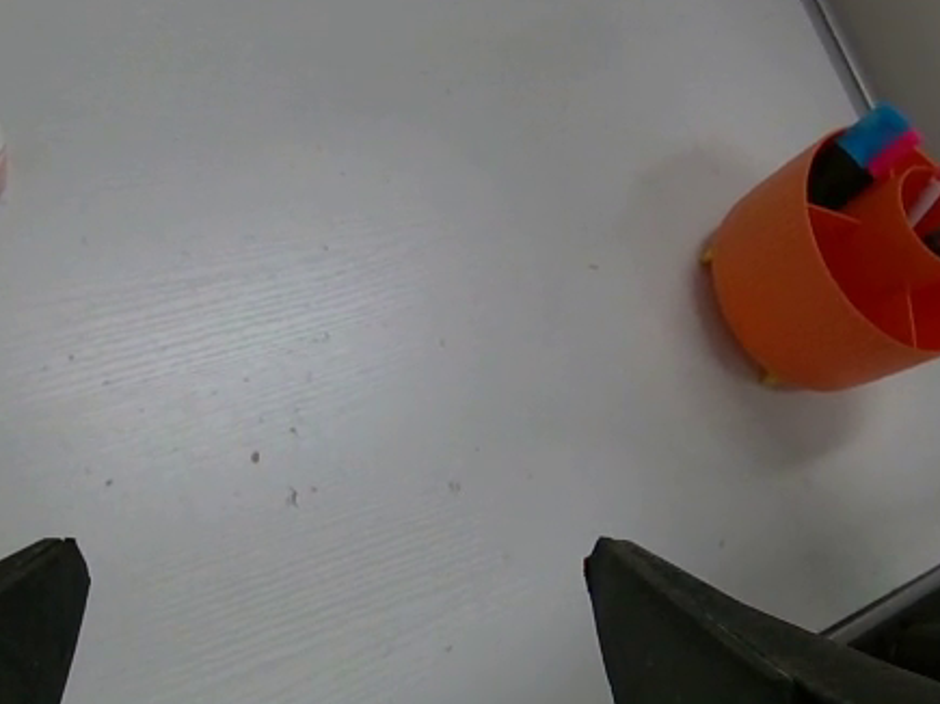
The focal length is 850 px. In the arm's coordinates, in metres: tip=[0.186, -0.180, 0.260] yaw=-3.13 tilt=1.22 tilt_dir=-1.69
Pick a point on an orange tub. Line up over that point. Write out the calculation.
Orange tub: at (841, 301)
Where the gripper would land: (161, 662)
Error right in the picture: about 0.339 m
Error up in the picture: about 0.194 m
Picture right, in the arm's axes = (cos(yaw), sin(yaw)) = (cos(-3.13), sin(-3.13)) = (-1.000, -0.012)
Picture up, in the arm's axes = (-sin(yaw), cos(yaw)) = (0.012, -1.000)
Move = error right * picture right + error up * picture up = 0.339 * (-1.000, -0.012) + 0.194 * (0.012, -1.000) = (-0.337, -0.198) m
New position = tip + move = (0.186, -0.180) + (-0.337, -0.198) = (-0.151, -0.378) m
Length of the move = sqrt((-0.337)^2 + (-0.198)^2) = 0.391 m
Lined up before the move (within 0.02 m)? 0.391 >= 0.02, so no
